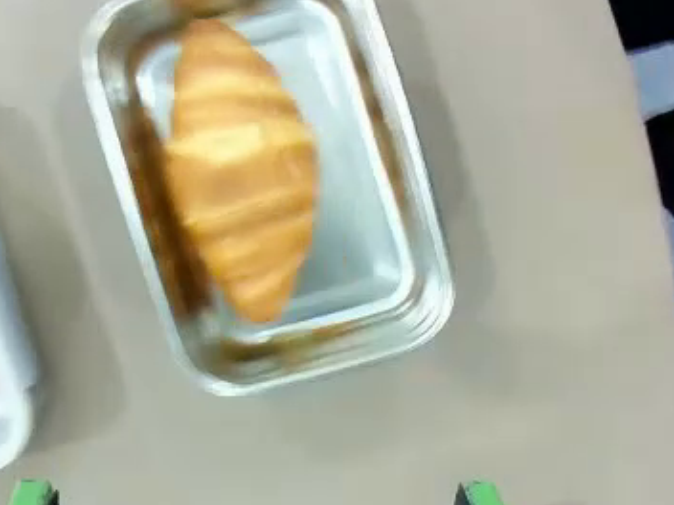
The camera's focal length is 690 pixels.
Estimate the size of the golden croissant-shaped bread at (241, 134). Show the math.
Actual size ≈ 13.4 cm
Edges: (241, 35), (241, 316)
Size in pixels = 316 − 35 = 281 px
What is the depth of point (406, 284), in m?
0.34
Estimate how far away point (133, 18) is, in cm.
29.2
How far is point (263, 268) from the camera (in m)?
0.32
